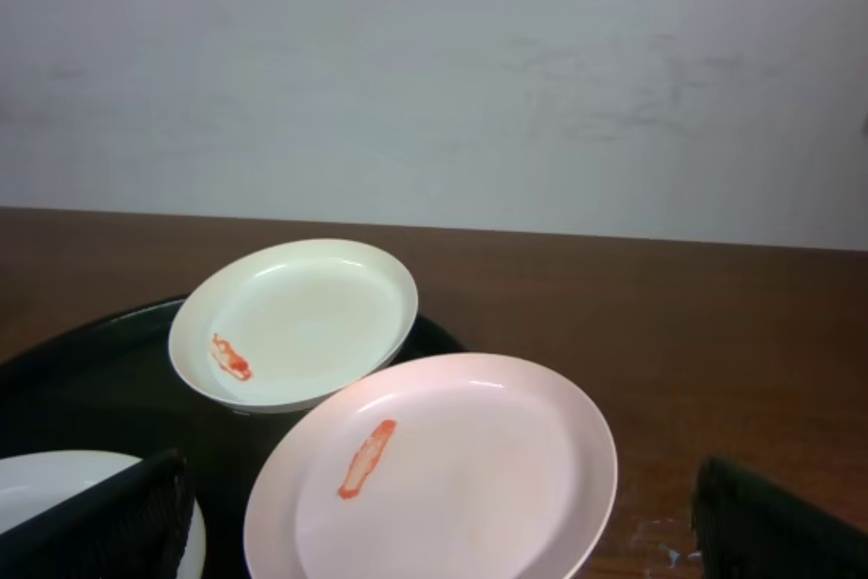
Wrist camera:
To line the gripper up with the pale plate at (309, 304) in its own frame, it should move 11.1 cm left and 12.3 cm down.
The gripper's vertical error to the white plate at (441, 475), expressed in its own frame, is 14.0 cm down.
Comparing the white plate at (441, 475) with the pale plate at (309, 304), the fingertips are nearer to the white plate.
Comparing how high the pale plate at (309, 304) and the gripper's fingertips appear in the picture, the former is higher.
